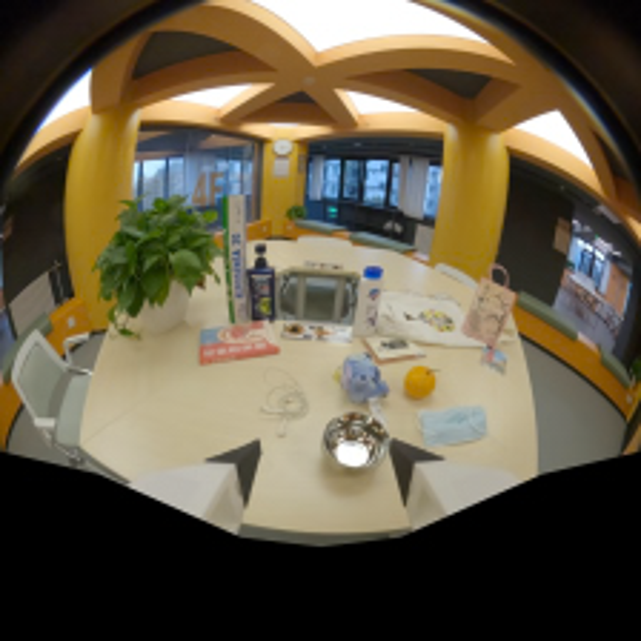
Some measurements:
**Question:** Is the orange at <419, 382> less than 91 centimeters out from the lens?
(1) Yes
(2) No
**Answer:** 1

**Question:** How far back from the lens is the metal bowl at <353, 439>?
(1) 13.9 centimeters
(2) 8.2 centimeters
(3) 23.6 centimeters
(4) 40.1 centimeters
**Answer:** 4

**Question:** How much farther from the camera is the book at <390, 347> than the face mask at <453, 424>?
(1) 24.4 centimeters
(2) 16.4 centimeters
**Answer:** 1

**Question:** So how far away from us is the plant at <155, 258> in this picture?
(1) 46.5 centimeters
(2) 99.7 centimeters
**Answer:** 1

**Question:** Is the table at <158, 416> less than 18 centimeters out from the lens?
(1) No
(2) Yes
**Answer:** 1

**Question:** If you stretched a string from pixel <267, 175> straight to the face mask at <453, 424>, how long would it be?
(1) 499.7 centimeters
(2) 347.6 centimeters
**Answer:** 1

